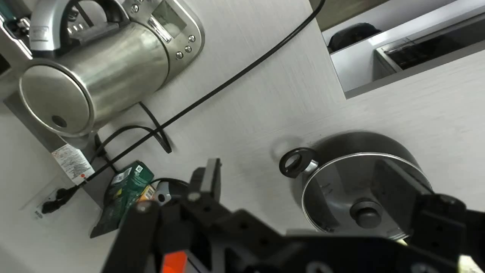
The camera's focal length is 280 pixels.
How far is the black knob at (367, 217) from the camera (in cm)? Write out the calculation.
Physical size ≈ 4.3 cm
Endpoints: (367, 207), (367, 228)
Size in pixels = 228 - 207 = 21 px
Distance from the camera = focal length * physical size / size in pixels = 280 * 4.3 / 21 = 57.3 cm
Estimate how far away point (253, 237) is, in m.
0.09
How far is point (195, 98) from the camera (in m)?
0.67
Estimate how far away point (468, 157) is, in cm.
60.1
